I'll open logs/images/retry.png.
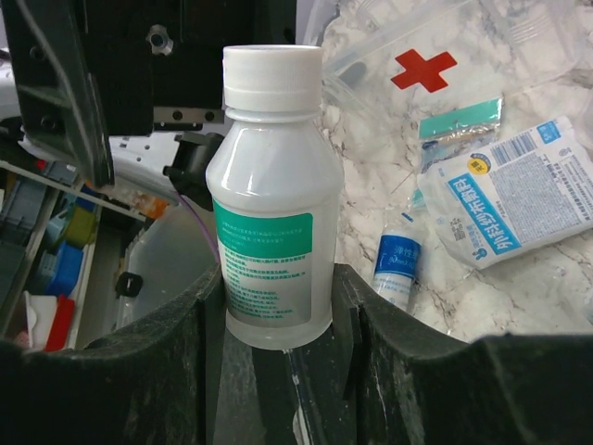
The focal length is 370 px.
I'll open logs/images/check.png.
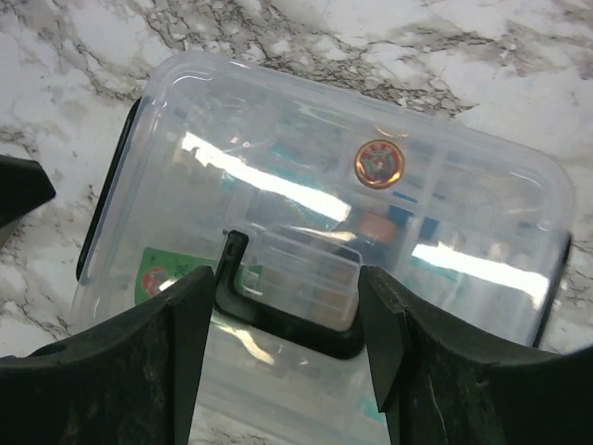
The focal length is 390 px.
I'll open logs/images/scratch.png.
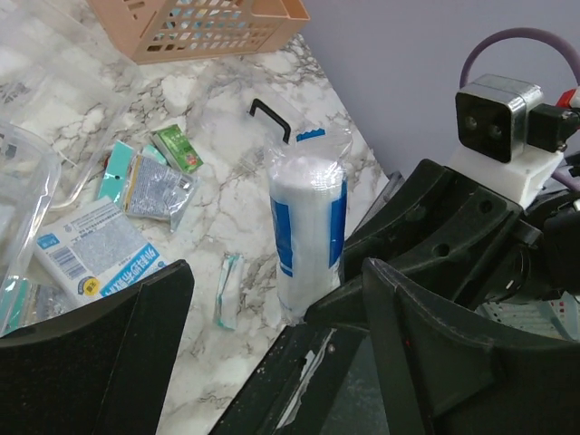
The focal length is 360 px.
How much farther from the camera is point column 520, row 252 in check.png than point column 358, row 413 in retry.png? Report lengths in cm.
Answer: 7.8 centimetres.
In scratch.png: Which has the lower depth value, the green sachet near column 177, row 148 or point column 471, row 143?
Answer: Point column 471, row 143.
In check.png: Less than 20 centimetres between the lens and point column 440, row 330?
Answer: Yes.
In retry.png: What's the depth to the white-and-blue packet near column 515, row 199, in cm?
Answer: Around 25.9 centimetres.
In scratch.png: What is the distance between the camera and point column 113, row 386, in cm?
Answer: Around 8.3 centimetres.
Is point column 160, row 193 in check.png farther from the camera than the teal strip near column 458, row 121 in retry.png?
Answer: No.
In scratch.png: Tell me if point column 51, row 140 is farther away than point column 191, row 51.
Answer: No.
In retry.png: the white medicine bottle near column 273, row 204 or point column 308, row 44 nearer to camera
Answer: The white medicine bottle near column 273, row 204.
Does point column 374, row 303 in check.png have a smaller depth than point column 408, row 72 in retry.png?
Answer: Yes.
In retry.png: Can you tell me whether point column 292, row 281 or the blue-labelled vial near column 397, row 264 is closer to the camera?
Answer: Point column 292, row 281.
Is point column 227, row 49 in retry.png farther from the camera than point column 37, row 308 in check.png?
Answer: No.
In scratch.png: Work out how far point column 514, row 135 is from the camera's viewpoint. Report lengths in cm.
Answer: Around 19.5 centimetres.
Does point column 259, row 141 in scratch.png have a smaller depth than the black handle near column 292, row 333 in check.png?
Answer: No.
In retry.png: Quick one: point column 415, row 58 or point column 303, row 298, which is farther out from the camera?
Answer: Point column 415, row 58.
